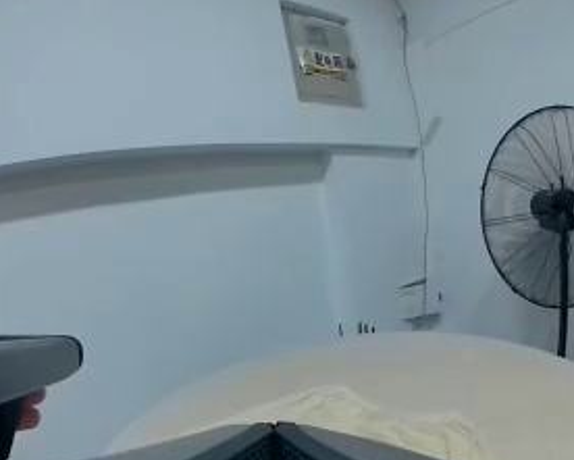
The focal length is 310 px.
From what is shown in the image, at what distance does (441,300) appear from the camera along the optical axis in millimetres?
1722

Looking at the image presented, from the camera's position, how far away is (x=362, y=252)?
156.9 centimetres

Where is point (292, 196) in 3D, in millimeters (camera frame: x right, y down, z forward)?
(24, -155, 1457)

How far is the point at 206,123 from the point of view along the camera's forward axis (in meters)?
1.124

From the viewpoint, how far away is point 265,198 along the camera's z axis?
1381mm

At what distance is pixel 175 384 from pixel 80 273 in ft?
1.825

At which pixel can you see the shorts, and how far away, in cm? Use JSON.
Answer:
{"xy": [392, 427], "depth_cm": 45.5}

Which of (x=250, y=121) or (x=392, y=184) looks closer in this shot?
(x=250, y=121)

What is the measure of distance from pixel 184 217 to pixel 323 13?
1.267 meters

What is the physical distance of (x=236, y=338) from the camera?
1249 millimetres

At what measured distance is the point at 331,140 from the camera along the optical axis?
1.416 metres

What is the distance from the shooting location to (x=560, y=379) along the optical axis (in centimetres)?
45.1

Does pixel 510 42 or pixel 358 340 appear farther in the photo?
pixel 510 42

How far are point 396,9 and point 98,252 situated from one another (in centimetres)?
215.7

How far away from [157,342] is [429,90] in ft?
6.241

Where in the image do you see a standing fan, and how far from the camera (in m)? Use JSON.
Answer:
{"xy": [562, 213], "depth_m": 0.968}

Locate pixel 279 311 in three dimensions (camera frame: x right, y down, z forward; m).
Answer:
(-0.032, 0.362, 1.367)

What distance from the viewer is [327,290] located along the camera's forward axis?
4.974ft

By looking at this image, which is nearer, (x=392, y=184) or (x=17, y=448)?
(x=17, y=448)
